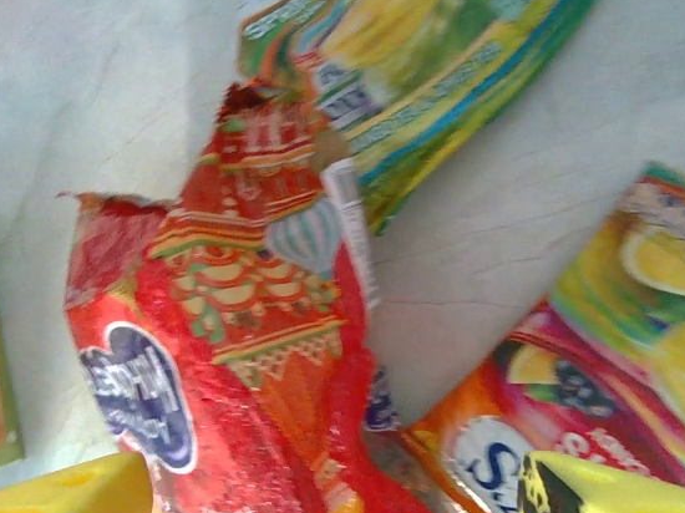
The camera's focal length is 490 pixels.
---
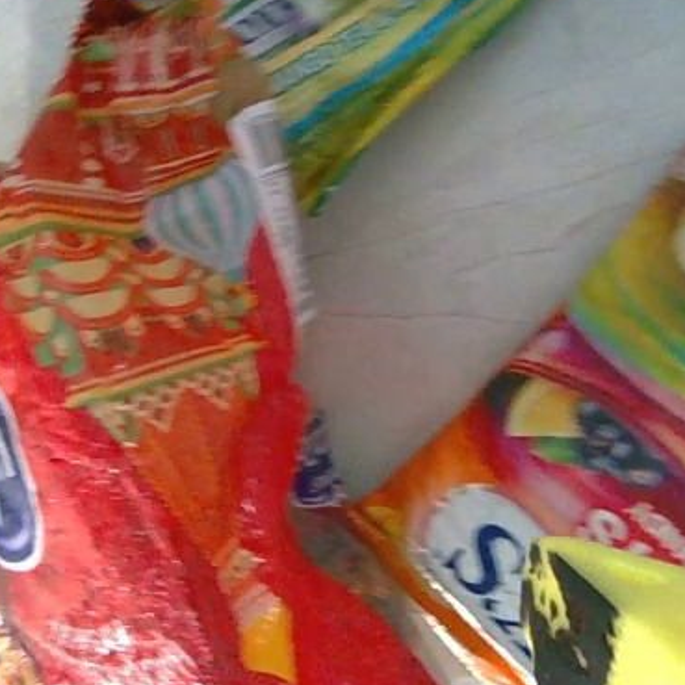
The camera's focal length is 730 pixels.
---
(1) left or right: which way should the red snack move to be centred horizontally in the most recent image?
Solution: right
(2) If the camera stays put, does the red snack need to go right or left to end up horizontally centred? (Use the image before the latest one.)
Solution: right
